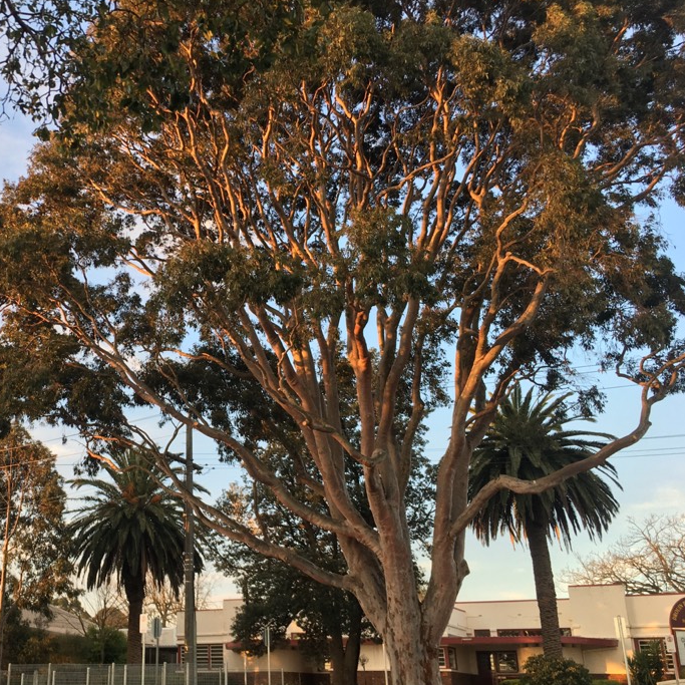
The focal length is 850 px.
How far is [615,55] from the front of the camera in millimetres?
19131

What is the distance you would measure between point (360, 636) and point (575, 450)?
37.6 ft

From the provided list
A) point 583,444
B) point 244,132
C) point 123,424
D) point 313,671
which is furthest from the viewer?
point 313,671

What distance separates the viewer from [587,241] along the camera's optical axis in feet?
55.9

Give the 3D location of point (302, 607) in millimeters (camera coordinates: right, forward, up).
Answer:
(-1581, 33693, -10414)

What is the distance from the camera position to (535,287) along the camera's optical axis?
2037 centimetres

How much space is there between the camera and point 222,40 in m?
11.4

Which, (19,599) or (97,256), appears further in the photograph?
(19,599)

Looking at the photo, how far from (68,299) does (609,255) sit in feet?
41.3

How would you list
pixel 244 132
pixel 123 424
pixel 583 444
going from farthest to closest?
pixel 583 444 → pixel 123 424 → pixel 244 132

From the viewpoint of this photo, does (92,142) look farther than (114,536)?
No

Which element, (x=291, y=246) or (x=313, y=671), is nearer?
(x=291, y=246)

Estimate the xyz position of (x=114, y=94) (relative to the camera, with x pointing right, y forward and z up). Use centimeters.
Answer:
(-430, 1603, 468)

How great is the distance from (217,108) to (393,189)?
4.24m

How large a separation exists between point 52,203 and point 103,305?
2.91 meters

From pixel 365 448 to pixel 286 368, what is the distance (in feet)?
8.08

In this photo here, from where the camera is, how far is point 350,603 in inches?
1300

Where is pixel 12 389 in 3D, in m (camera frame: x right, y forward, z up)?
(-7.70, 19.82, -1.10)

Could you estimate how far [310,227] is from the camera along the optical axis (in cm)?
2052

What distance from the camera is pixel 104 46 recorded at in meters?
9.53

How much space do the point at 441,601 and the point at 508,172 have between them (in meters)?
10.0

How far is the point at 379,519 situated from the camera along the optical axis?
17852 millimetres

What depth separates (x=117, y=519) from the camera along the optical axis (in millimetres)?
37729
